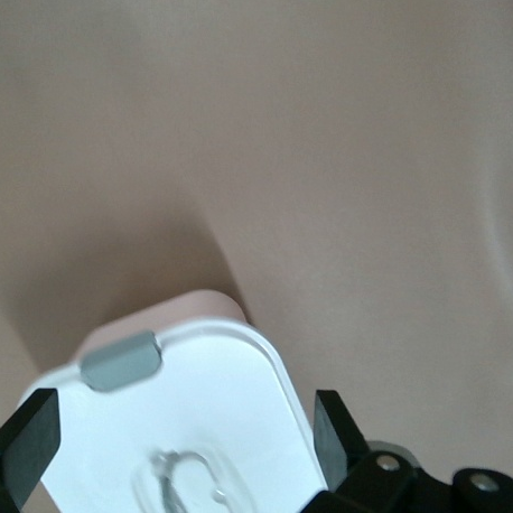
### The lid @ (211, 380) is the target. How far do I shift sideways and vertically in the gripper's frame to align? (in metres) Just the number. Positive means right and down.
(0.008, 0.060)

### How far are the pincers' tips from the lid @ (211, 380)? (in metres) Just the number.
0.193

